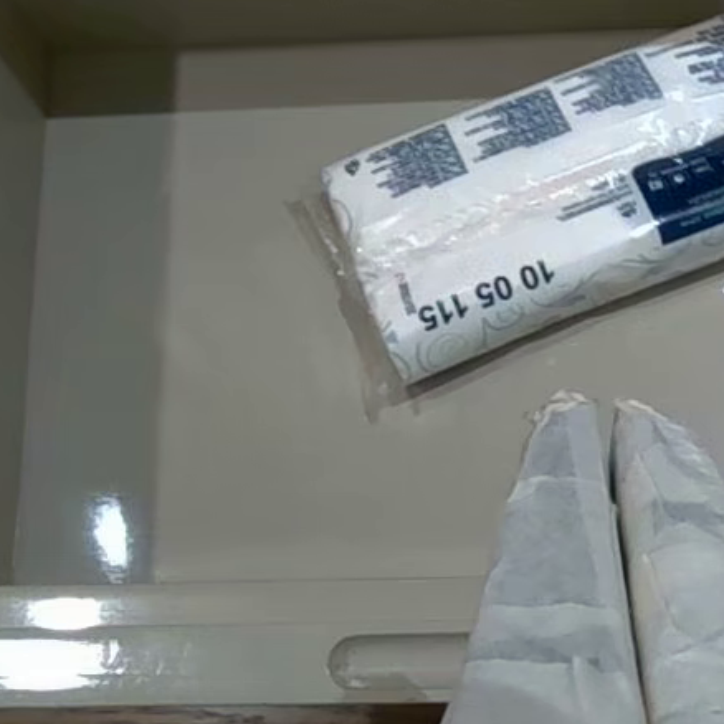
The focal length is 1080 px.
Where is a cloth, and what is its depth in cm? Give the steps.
Position in the image: (612, 177)
Edges: (525, 89), (610, 299)
Size in the image = √((610 − 525)² + (299 − 89)²) = 227 px
Physical size ≈ 9.7 cm
Distance = focal length × physical size ÷ size in the image = 1080 × 9.7 ÷ 227 = 46.1 cm
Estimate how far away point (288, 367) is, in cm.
46.8
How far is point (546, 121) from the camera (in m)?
0.448
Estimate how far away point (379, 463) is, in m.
0.458
